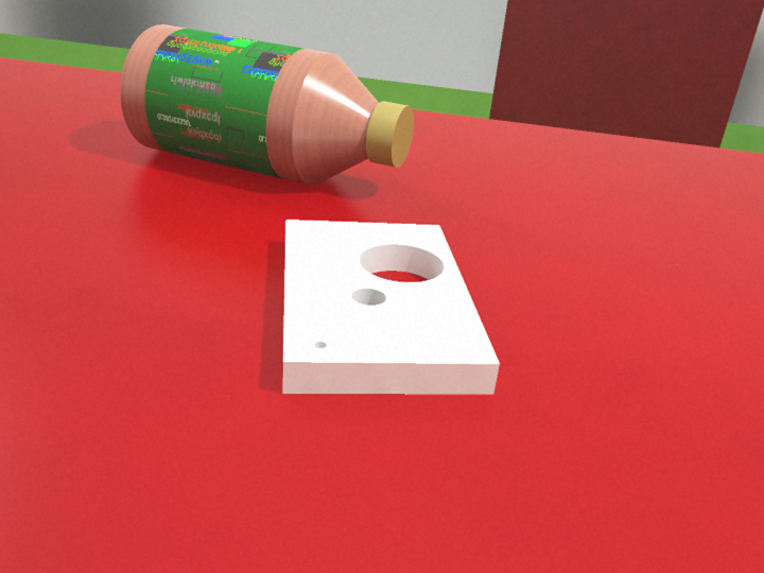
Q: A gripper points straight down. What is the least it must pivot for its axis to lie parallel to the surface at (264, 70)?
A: 50°
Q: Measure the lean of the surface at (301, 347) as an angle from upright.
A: 90°
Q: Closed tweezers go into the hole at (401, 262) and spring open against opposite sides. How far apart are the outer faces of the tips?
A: 3.3cm
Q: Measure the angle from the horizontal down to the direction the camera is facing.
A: 28°
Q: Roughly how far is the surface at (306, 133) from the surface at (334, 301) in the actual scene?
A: 12.1cm
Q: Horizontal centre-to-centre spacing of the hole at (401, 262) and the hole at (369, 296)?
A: 3.1cm
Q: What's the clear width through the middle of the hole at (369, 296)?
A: 1.3cm
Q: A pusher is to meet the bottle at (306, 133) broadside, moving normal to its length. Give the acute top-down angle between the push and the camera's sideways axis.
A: 70°
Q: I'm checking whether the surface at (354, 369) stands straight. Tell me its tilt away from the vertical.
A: 0°
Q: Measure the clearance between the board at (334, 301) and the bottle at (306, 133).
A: 4.8cm
